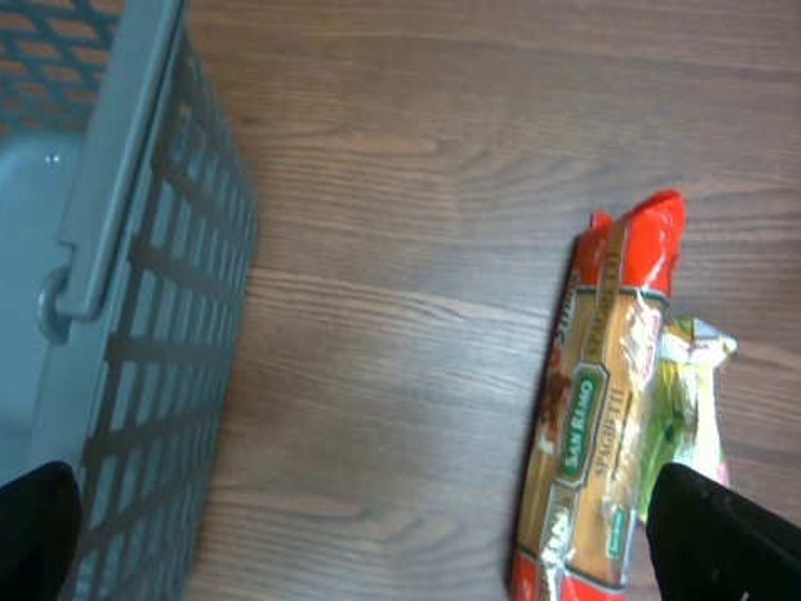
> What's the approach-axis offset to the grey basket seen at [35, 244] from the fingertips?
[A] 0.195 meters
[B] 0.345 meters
B
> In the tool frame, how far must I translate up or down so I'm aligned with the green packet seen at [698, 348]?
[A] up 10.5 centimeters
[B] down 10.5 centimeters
B
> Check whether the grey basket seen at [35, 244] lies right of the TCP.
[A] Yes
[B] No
B
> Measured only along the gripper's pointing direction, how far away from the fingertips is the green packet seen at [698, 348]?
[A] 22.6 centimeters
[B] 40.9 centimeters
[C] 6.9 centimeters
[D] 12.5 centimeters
A
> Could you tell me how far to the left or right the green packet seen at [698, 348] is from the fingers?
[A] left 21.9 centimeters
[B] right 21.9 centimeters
B
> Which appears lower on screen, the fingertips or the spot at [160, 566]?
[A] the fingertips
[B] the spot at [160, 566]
B
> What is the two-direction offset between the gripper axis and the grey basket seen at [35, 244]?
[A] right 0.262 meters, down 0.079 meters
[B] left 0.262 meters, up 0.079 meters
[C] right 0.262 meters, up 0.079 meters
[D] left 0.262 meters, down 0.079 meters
D
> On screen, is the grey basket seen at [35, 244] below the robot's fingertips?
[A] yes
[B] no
B
